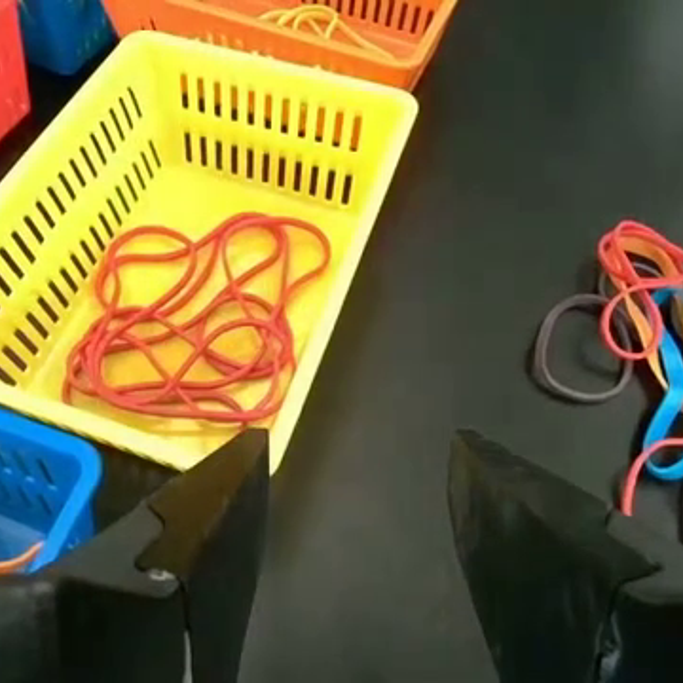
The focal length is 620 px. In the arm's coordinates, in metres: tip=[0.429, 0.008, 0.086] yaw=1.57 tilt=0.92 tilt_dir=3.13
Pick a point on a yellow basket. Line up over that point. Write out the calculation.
Yellow basket: at (401, 116)
Going straight down, the gripper lands at: (338, 574)
Offset right in the image ≈ 0.023 m
Offset up in the image ≈ 0.140 m
Image right, in the arm's axes = (cos(yaw), sin(yaw)) = (cos(1.57), sin(1.57)) = (0.001, 1.000)
Image up, in the arm's axes = (-sin(yaw), cos(yaw)) = (-1.000, 0.001)
Move = offset right × image right + offset up × image up = 0.023 × (0.001, 1.000) + 0.140 × (-1.000, 0.001) = (-0.140, 0.023) m
Goal = tip + move = (0.429, 0.008) + (-0.140, 0.023) = (0.289, 0.031) m
Length of the move = √((-0.140)² + 0.023²) = 0.142 m
Lined up before the move (within 0.02 m)? 0.142 ≥ 0.02, so no
